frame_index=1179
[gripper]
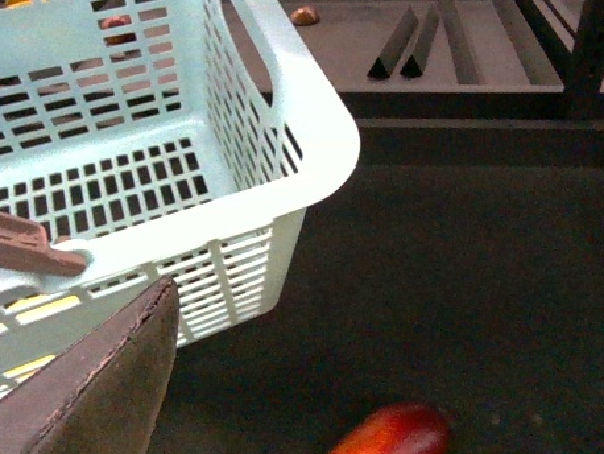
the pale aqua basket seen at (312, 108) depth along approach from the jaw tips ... 15.0 cm
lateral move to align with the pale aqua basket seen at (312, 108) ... Left 2.6 cm
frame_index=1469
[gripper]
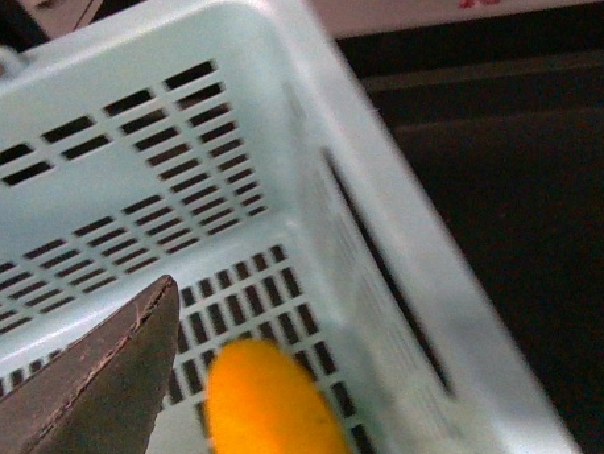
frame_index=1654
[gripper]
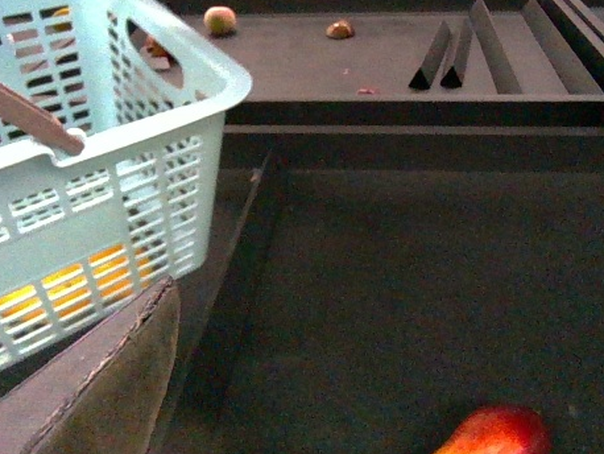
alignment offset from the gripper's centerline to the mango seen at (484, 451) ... Right 9.8 cm; down 32.8 cm
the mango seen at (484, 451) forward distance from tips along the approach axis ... 17.7 cm
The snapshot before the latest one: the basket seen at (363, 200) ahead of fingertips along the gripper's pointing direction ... 7.1 cm
